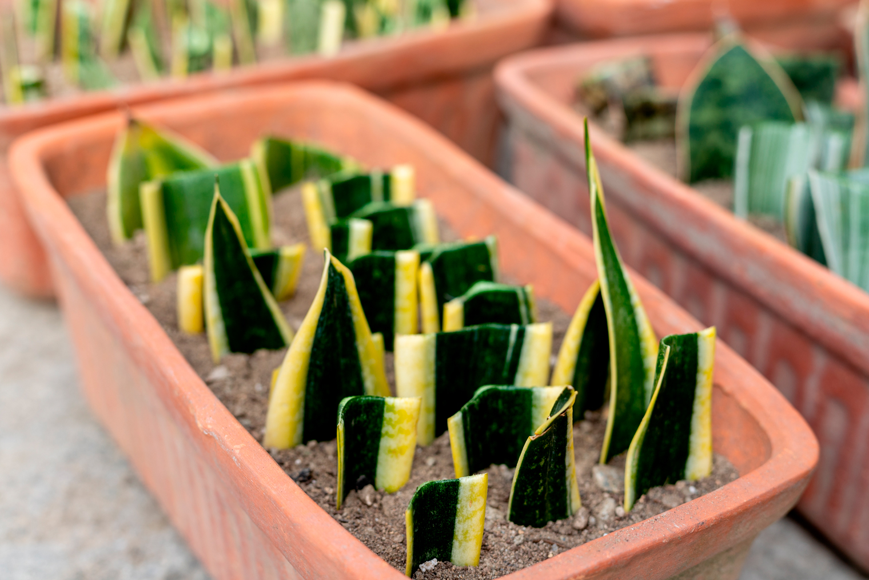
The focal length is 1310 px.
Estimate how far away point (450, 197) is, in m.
0.739
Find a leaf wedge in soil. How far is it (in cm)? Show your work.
Location: (621, 328)
Edges: (588, 122), (626, 448)
Apparent size = sqrt((626 - 588)^2 + (448 - 122)^2) = 328 px
Physical size ≈ 14.0 cm
Depth = focal length * physical size / apparent size = 1310 * 14.0 / 328 = 55.9 cm
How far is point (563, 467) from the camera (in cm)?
52.7
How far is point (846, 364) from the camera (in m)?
0.633
